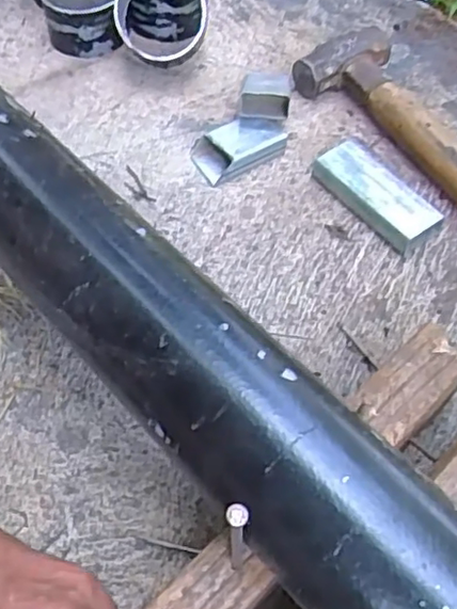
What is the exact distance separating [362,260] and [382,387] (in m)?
0.137

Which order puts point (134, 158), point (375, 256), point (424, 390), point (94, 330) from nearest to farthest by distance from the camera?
point (94, 330)
point (424, 390)
point (375, 256)
point (134, 158)

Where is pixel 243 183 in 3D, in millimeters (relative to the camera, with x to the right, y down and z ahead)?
(12, -93, 516)

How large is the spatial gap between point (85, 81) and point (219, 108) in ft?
0.398

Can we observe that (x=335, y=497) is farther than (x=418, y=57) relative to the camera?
No

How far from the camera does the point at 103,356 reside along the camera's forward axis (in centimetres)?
30.7

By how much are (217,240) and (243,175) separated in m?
0.065

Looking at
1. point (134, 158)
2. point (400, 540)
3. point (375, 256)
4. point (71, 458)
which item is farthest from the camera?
point (134, 158)

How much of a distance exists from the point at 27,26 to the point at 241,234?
1.026 ft

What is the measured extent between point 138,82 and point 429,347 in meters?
0.356

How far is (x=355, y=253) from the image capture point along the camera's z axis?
0.478 meters

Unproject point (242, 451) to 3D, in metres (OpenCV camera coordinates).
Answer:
(0.006, 0.059, 0.267)

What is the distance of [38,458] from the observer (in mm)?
394

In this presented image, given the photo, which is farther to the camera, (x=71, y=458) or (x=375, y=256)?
(x=375, y=256)

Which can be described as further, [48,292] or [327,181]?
[327,181]

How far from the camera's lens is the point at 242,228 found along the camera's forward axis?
1.611 feet

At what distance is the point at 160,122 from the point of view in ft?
1.816

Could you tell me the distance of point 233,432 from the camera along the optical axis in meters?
0.268

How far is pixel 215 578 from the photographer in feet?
1.005

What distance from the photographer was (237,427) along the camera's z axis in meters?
0.268

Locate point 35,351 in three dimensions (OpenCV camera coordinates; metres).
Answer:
(-0.125, 0.031, 0.431)

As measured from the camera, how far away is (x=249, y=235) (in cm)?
48.7

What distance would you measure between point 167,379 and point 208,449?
0.035 metres
